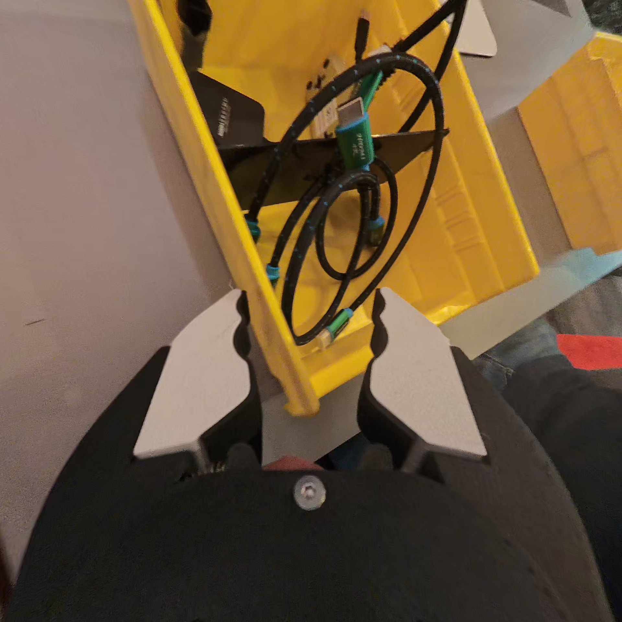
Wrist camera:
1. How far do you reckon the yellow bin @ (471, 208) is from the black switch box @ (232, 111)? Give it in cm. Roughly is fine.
21
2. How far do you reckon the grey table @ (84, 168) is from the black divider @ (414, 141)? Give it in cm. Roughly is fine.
24
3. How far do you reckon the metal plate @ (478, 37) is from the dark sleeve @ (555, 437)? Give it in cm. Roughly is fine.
59
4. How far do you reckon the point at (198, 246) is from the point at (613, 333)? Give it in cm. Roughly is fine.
307
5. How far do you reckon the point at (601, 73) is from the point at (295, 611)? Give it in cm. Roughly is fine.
62
